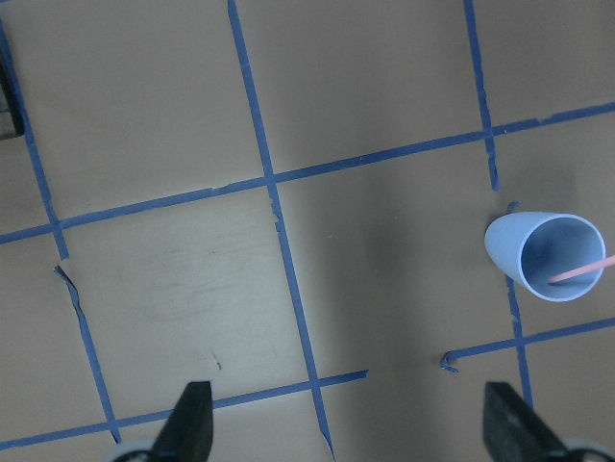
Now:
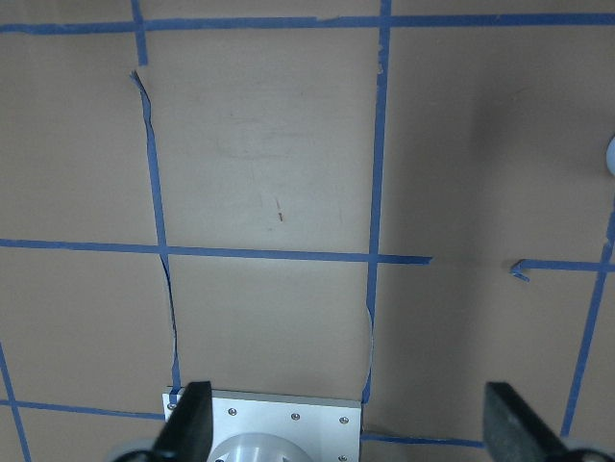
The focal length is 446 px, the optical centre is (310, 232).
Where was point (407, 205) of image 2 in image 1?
[332, 327]
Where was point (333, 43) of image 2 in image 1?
[231, 206]
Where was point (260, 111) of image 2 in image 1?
[180, 275]
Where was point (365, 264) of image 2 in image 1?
[309, 391]
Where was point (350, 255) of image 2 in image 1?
[292, 386]
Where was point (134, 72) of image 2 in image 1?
[57, 266]
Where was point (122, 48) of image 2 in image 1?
[43, 248]
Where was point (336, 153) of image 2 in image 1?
[256, 296]
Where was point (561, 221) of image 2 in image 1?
[469, 310]
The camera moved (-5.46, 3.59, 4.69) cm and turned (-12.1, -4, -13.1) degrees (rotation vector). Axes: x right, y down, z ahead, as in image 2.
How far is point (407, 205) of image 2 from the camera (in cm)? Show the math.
Match in image 1: (332, 327)
Lens distortion: small
Corrected for the turn = (332, 327) rotated by (12.1, 4, 13.1) degrees = (351, 238)
Shift in x = 351 − 407 = -56 px
Pixels from centre = 351 − 310 = 41 px
Depth = (focal length × move right − pixels from centre × move ahead) / shift = (446 × (-5.46) − 41 × 4.69) / (-56) = (-2435.16 − 192.29) / (-56) = -2627.45 / (-56) = 46.9 cm
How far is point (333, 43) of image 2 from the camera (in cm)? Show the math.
Match in image 1: (231, 206)
Lens distortion: small
Corrected for the turn = (231, 206) rotated by (12.1, 4, 13.1) degrees = (279, 96)
Shift in x = 279 − 333 = -54 px
Pixels from centre = 279 − 310 = -31 px
Depth = (focal length × move right − pixels from centre × move ahead) / shift = (446 × (-5.46) − (-31) × 4.69) / (-54) = (-2435.16 − (-145.39)) / (-54) = -2289.77 / (-54) = 42.4 cm
